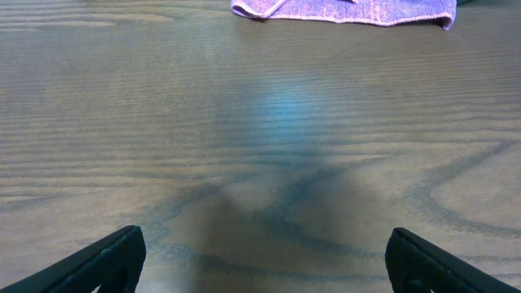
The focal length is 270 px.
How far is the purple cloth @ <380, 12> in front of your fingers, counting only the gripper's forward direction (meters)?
roughly 0.248 m
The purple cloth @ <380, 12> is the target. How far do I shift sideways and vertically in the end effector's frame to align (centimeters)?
12.8 cm right and 7.8 cm up
